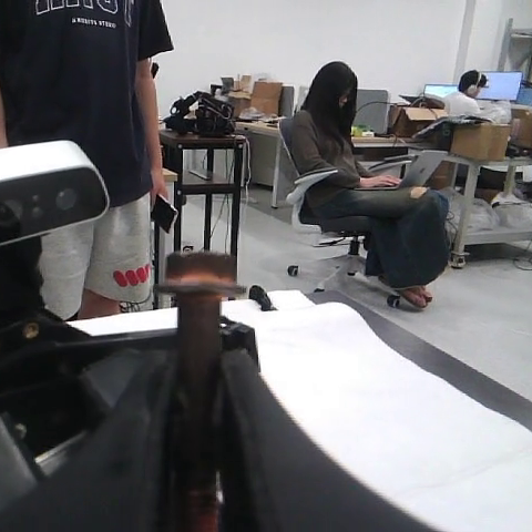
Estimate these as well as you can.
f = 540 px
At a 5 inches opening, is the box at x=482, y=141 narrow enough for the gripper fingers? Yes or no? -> no
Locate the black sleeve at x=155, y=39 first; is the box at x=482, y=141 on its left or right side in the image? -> right
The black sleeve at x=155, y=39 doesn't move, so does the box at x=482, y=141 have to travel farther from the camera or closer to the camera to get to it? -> closer
